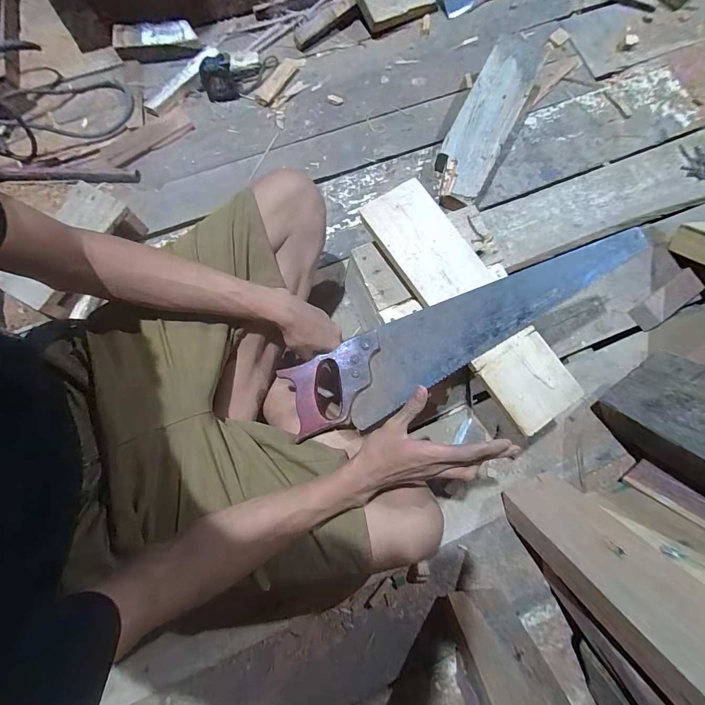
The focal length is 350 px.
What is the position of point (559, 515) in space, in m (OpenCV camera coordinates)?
(0.292, 0.230, 0.487)

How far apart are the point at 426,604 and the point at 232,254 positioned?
583 millimetres

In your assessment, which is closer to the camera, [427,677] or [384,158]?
[427,677]

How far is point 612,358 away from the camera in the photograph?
0.653 meters

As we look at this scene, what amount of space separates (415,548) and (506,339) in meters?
0.294

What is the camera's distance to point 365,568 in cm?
40.1

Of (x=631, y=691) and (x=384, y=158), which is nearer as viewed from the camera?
(x=631, y=691)

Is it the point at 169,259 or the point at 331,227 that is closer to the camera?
the point at 169,259

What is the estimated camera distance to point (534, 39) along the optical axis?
79.0cm

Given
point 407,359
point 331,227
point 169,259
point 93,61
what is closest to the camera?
point 169,259

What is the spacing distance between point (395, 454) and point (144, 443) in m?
0.285

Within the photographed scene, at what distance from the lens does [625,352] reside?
0.654 metres

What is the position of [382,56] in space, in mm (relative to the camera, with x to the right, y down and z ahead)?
(68, -664, 776)

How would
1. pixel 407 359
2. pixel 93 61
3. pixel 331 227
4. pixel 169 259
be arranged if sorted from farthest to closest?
pixel 93 61, pixel 331 227, pixel 407 359, pixel 169 259

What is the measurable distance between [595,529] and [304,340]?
459 mm

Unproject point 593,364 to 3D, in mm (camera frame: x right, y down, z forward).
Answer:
(454, 22, 650)

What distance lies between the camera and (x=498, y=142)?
0.663 m

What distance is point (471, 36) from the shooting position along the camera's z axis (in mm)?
786

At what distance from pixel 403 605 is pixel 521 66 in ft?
3.280

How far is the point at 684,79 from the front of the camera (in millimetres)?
785

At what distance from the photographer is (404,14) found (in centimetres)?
77.6

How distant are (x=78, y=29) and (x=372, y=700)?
4.399ft

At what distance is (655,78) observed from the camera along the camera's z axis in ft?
2.575
